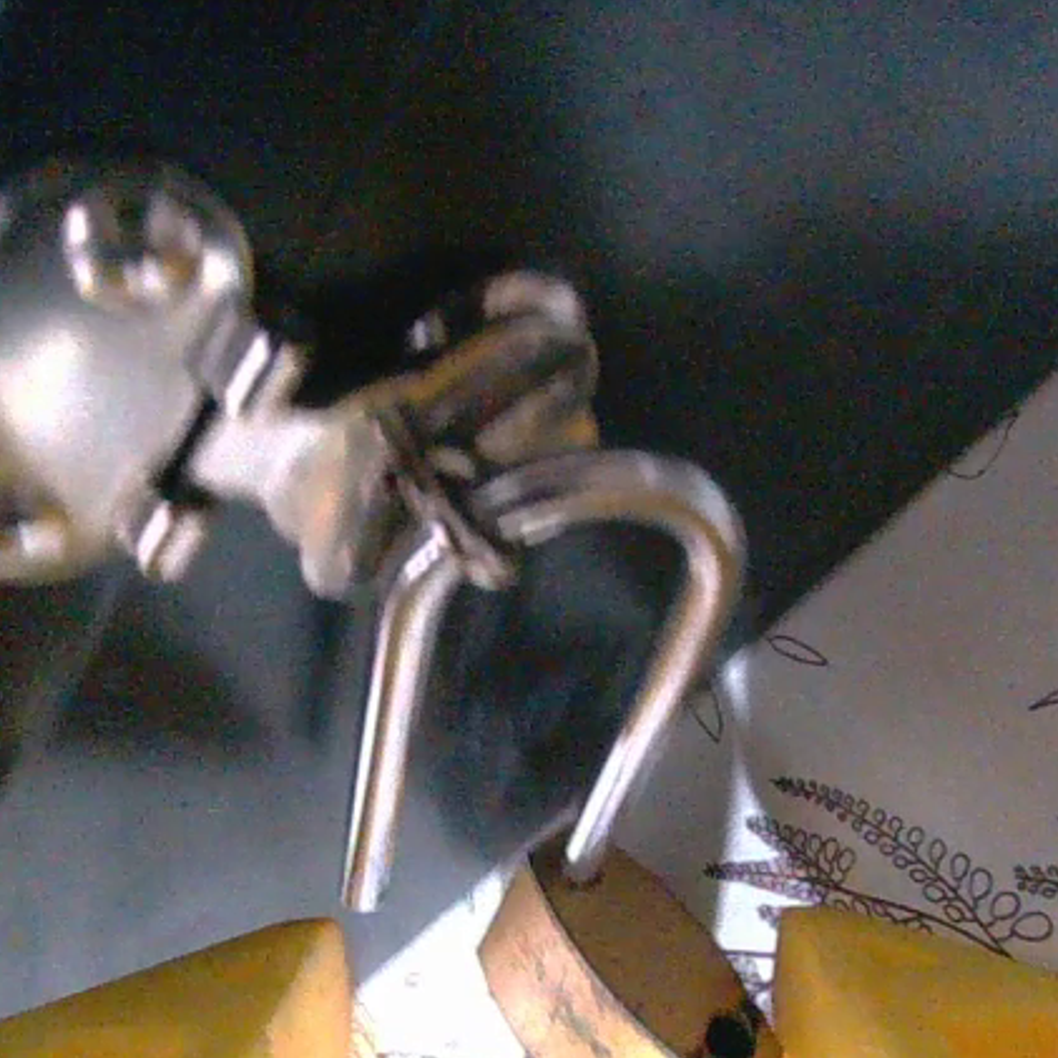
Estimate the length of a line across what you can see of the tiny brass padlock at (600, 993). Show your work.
True size ≈ 2.3 cm
Edge pixels: (516, 1035), (712, 938)
Size in pixels = √((712 - 516)² + (1035 - 938)²) = 219 px
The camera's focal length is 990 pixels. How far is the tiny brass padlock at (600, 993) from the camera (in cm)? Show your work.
Distance = focal length × true size / size in pixels = 990 × 2.3 / 219 = 10.4 cm
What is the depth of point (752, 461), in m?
0.097
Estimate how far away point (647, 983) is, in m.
0.099
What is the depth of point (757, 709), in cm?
10.7
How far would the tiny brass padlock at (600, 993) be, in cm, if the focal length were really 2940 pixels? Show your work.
Distance = focal length × true size / size in pixels = 2940 × 2.3 / 219 = 30.9 cm
